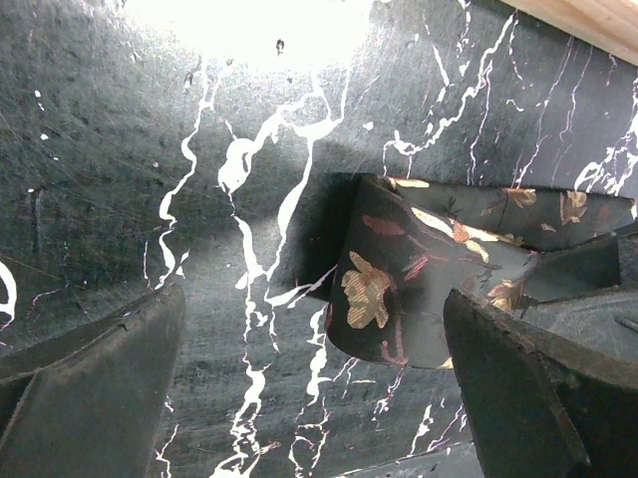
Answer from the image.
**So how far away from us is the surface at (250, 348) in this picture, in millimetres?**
The camera is 196 mm from the surface at (250, 348).

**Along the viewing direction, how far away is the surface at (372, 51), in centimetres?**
I'd estimate 16.6 cm.

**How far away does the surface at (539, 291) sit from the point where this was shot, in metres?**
0.226 m.

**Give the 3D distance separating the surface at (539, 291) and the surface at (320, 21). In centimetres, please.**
Best guess: 17.3 cm.

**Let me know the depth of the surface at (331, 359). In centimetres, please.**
22.2 cm, roughly.

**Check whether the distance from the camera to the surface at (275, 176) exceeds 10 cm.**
yes

